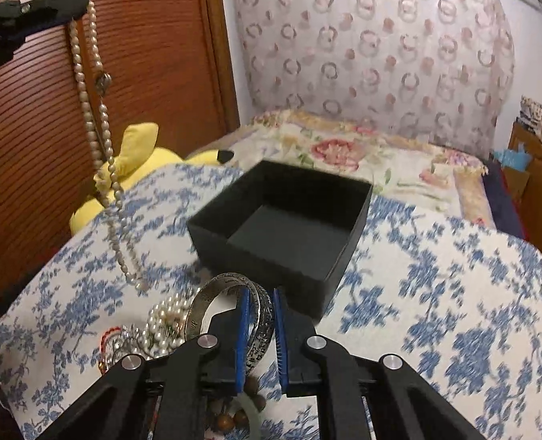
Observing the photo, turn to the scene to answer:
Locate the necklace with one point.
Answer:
(103, 124)

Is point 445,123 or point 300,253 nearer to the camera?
point 300,253

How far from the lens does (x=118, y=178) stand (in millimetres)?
585

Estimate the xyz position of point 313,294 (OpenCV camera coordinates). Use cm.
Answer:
(2.9, 5.0, 16.0)

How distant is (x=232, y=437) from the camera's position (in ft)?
0.38

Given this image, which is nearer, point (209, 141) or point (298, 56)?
point (209, 141)

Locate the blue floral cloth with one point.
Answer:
(463, 323)

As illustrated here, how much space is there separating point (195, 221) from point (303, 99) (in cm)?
204.2

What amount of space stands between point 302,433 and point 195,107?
125.5 centimetres

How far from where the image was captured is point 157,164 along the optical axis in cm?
63.4

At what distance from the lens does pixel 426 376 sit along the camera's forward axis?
5.10 inches

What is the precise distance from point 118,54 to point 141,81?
16.4 cm

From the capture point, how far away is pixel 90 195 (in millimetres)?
514

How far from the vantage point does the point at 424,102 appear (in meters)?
1.47

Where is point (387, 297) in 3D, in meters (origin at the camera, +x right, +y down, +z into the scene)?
(0.102, 0.066, 0.190)

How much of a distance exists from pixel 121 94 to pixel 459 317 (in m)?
1.06

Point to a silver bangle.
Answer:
(223, 287)

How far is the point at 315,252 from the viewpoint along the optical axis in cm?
23.7

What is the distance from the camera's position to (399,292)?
0.19 meters

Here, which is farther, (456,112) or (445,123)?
(445,123)
